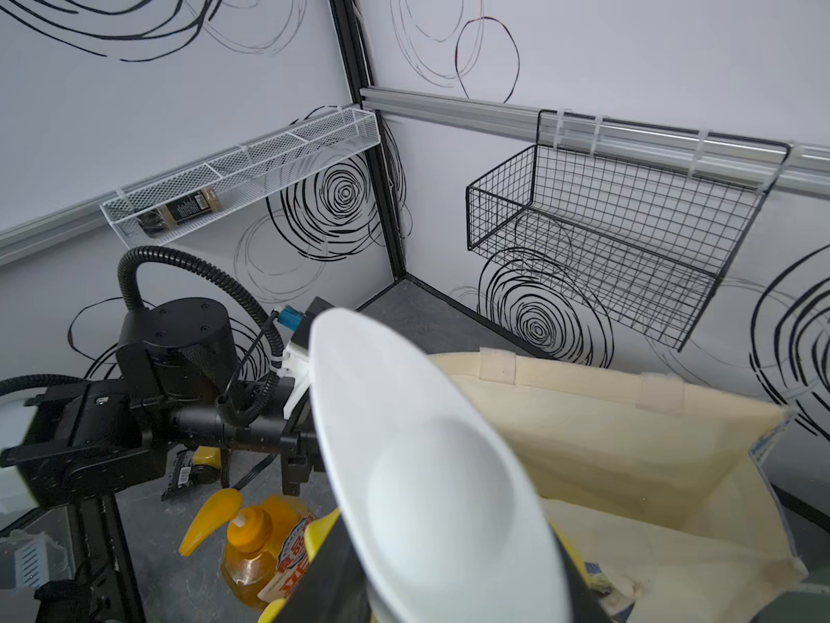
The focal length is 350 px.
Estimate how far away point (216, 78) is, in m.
0.55
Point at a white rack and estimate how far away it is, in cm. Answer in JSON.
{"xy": [270, 163], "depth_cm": 60.5}
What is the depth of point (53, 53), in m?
0.43
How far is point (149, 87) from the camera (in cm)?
50.4
